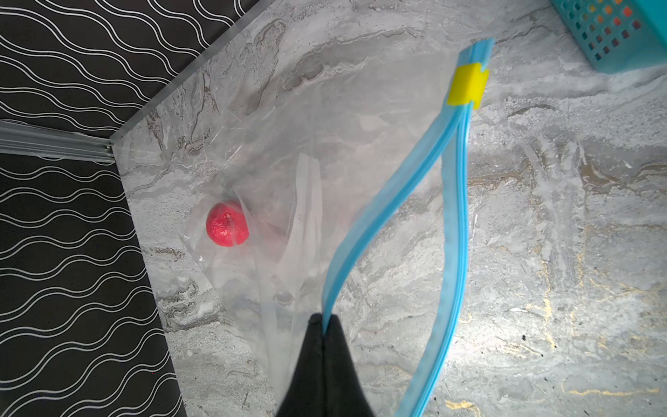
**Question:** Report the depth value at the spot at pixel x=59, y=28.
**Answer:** I'd estimate 28.6 centimetres.

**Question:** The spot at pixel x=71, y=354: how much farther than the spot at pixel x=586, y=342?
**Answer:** by 12.5 centimetres

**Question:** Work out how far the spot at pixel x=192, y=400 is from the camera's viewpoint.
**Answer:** Depth: 40.5 centimetres.

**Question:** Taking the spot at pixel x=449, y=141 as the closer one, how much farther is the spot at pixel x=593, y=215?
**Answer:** Depth difference is 15.0 centimetres.

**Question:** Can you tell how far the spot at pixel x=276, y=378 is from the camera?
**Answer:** Approximately 35.1 centimetres.

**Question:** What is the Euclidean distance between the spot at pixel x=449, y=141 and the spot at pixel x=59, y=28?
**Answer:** About 49.3 centimetres apart.

